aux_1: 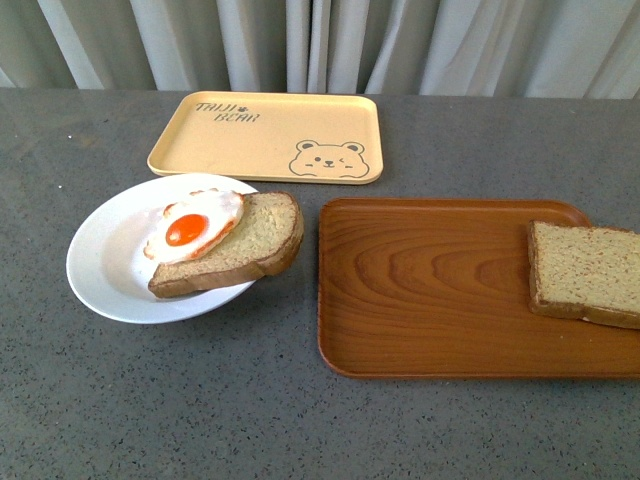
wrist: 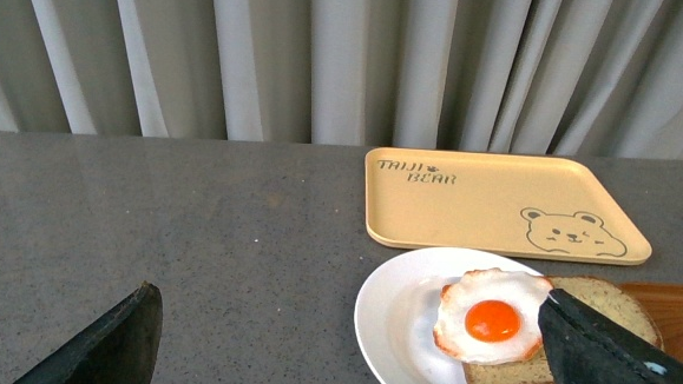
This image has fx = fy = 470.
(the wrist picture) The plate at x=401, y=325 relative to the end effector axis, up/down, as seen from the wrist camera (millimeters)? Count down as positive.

225

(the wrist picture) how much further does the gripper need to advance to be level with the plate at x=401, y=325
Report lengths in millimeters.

220

